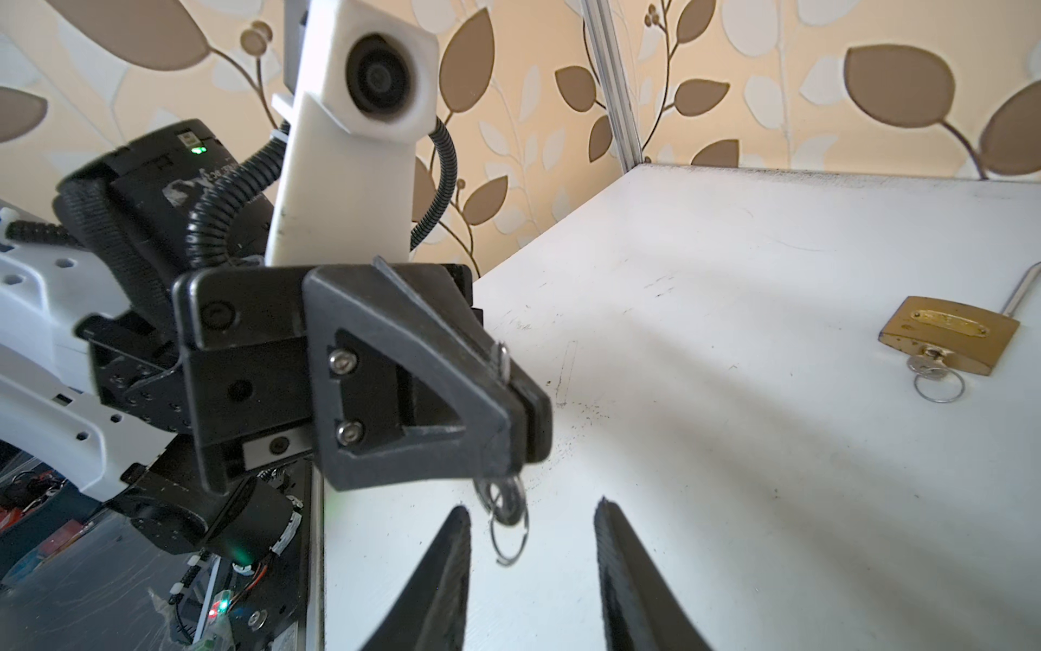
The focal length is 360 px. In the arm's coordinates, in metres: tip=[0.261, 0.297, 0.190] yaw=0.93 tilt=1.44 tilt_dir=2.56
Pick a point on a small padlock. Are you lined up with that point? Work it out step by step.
Small padlock: pixel (956, 333)
Going straight down, the gripper lands at: (529, 524)
Gap right in the picture ≈ 0.252 m
Gap up in the picture ≈ 0.148 m
Picture right, in the arm's axes = (cos(yaw), sin(yaw)) = (cos(0.93), sin(0.93)) = (0.598, 0.802)
Picture up, in the arm's axes = (-sin(yaw), cos(yaw)) = (-0.802, 0.598)
Move = gap right × picture right + gap up × picture up = 0.252 × (0.598, 0.802) + 0.148 × (-0.802, 0.598) = (0.032, 0.291) m
New position = tip + move = (0.261, 0.297) + (0.032, 0.291) = (0.293, 0.588) m
Distance to move = √(0.032² + 0.291²) = 0.293 m
Lined up (within 0.02 m)? 0.293 ≥ 0.02, so no
